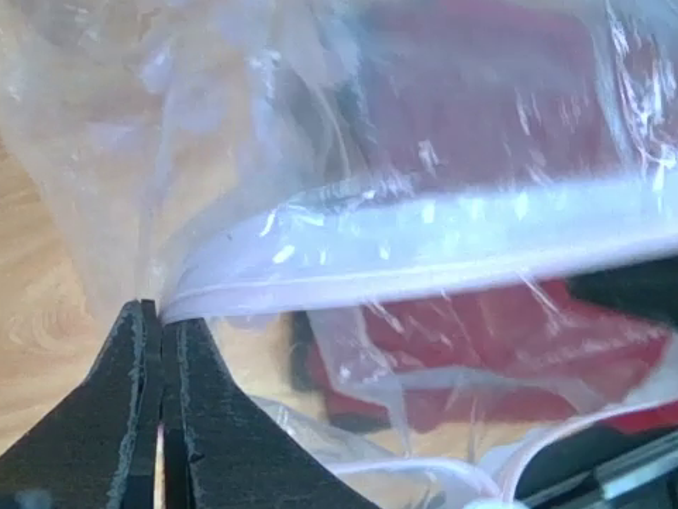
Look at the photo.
Roughly how far is point (293, 473) from point (90, 341) in the actual scene?
Options: 40.0 centimeters | 27.6 centimeters | 19.0 centimeters | 58.0 centimeters
40.0 centimeters

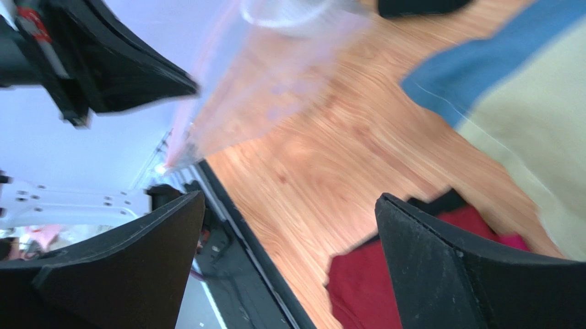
Roughly how far is point (204, 39) from point (449, 107) in the actual scene?
Options: 21.6 centimeters | 99.0 centimeters | 35.9 centimeters | 59.6 centimeters
59.6 centimeters

